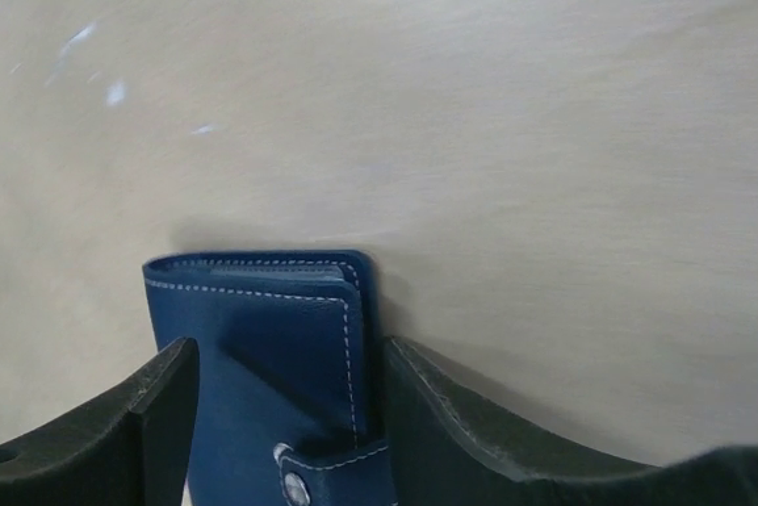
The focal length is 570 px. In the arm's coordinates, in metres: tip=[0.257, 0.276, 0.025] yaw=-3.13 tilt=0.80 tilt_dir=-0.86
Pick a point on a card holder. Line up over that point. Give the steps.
Card holder: pixel (279, 358)
Where the gripper would land: (295, 341)
Error right in the picture ≈ -0.005 m
Error up in the picture ≈ -0.007 m
Picture right, in the arm's axes = (cos(yaw), sin(yaw)) = (cos(-3.13), sin(-3.13)) = (-1.000, -0.012)
Picture up, in the arm's axes = (-sin(yaw), cos(yaw)) = (0.012, -1.000)
Move = error right × picture right + error up × picture up = -0.005 × (-1.000, -0.012) + (-0.007) × (0.012, -1.000) = (0.005, 0.007) m
Goal = tip + move = (0.257, 0.276) + (0.005, 0.007) = (0.262, 0.283) m
Distance to move = √(0.005² + 0.007²) = 0.009 m
Lined up before the move (within 0.02 m)? 0.009 < 0.02, so yes
